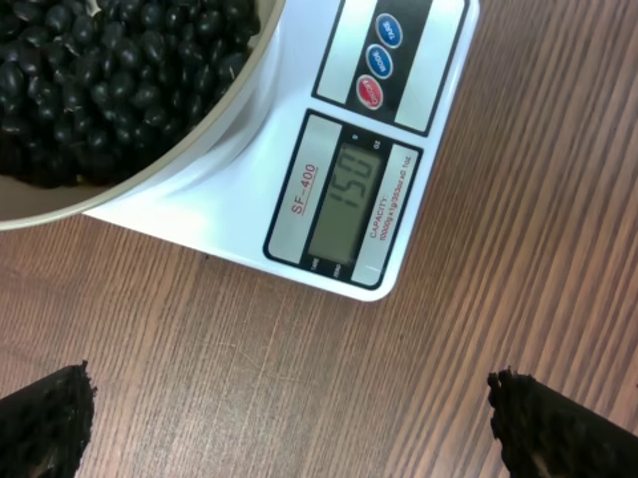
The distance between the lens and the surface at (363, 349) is 210 millimetres.
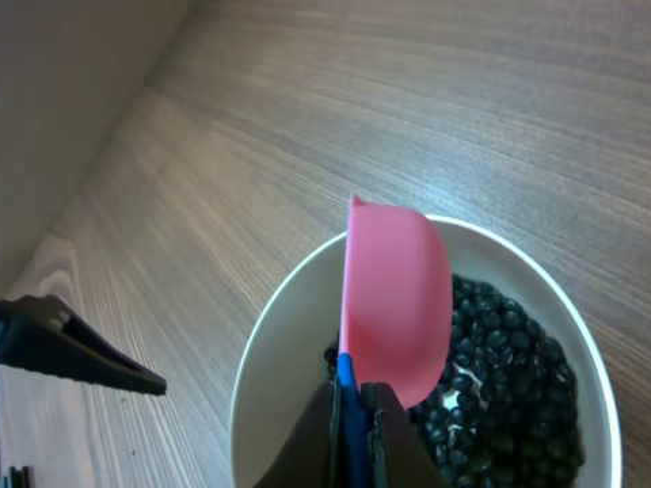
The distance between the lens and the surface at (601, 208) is 238 millimetres.
